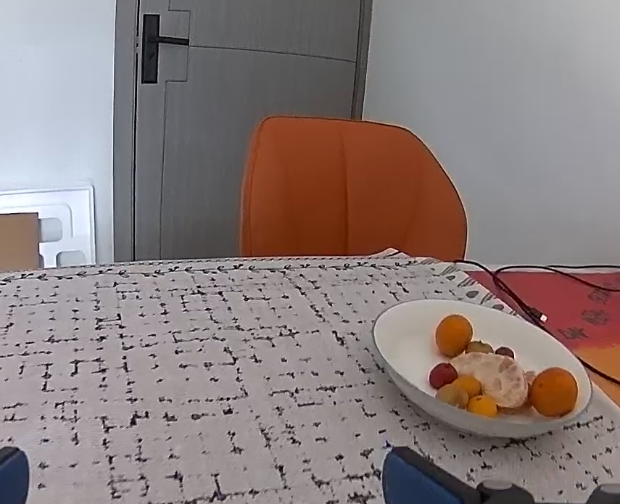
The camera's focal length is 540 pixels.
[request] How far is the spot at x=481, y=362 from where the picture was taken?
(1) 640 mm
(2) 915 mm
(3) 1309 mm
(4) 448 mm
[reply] 4
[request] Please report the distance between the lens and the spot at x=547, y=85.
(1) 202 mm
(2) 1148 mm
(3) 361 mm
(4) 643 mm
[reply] 2
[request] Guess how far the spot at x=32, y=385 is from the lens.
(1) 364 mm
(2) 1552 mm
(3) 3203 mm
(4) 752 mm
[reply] 1
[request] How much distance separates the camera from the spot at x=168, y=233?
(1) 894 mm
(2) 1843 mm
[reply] 2
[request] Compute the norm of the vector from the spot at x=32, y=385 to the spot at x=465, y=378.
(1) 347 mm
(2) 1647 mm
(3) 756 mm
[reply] 1
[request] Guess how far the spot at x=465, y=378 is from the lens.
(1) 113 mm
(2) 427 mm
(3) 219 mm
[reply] 2
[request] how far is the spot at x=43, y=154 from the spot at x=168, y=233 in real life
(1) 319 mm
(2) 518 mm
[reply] 2
